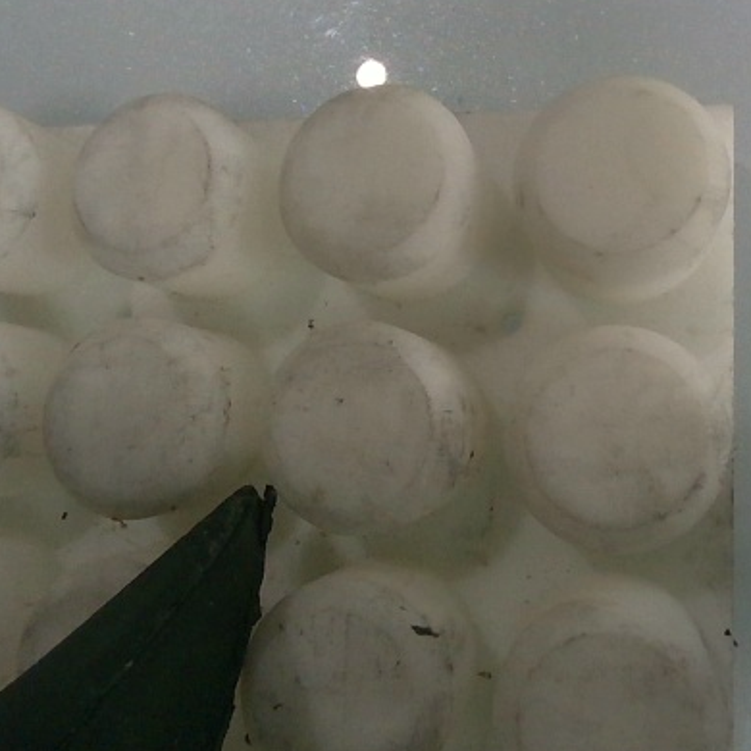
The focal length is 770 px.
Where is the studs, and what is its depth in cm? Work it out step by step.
Location: (374, 420)
Edges: (273, 417), (483, 440)
Apparent size = √((483 − 273)² + (440 − 417)²) = 211 px
Actual size ≈ 2.7 cm
Depth = focal length × actual size / apparent size = 770 × 2.7 / 211 = 9.9 cm
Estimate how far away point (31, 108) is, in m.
0.149
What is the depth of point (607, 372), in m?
0.091
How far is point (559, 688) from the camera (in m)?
0.085
